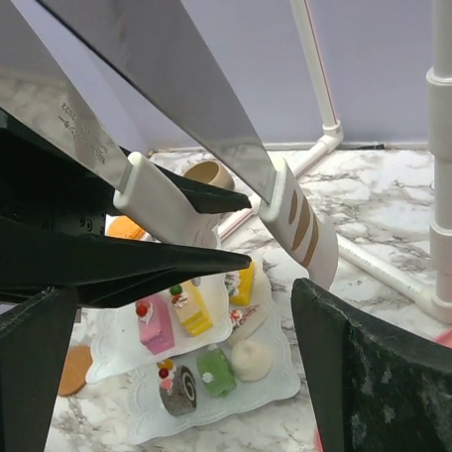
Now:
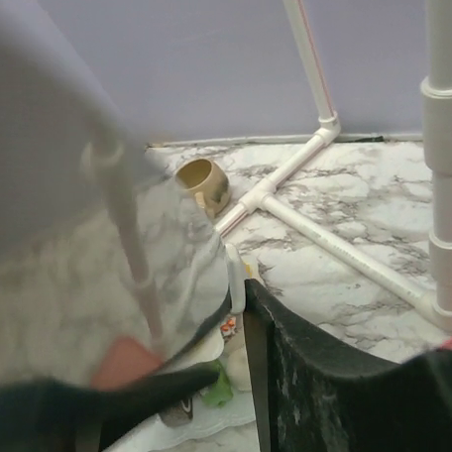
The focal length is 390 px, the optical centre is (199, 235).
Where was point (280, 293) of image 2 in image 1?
[283, 290]
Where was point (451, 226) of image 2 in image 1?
[451, 213]
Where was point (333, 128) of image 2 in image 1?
[336, 135]
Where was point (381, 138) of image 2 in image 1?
[381, 146]
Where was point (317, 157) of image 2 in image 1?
[320, 162]
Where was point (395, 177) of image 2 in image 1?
[395, 182]
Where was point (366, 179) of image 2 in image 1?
[367, 184]
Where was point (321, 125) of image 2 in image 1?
[325, 132]
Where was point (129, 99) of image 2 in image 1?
[138, 105]
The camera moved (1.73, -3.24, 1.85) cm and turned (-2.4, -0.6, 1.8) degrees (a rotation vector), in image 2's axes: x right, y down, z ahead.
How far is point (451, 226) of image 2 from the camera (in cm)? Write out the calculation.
Same point in image 1: (451, 213)
Lens distortion: small
With the camera's turn undone = (451, 213) rotated by (2.4, 0.6, -1.8) degrees = (457, 188)
Parallax in y = 188 - 226 = -38 px
Pixels from centre = 188 - 235 = -47 px
Depth = (focal length × move down - pixels from centre × move ahead) / parallax = (390 × (-3.24) - (-47) × 1.85) / (-38) = (-1263.6 - (-86.95)) / (-38) = -1176.65 / (-38) = 31.0 cm
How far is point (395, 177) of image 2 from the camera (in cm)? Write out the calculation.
Same point in image 1: (395, 182)
Lens distortion: small
With the camera's turn undone = (395, 182) rotated by (2.4, 0.6, -1.8) degrees = (399, 159)
Parallax in y = 159 - 177 = -18 px
Pixels from centre = 159 - 235 = -76 px
Depth = (focal length × move down - pixels from centre × move ahead) / parallax = (390 × (-3.24) - (-76) × 1.85) / (-18) = (-1263.6 - (-140.6)) / (-18) = -1123 / (-18) = 62.4 cm
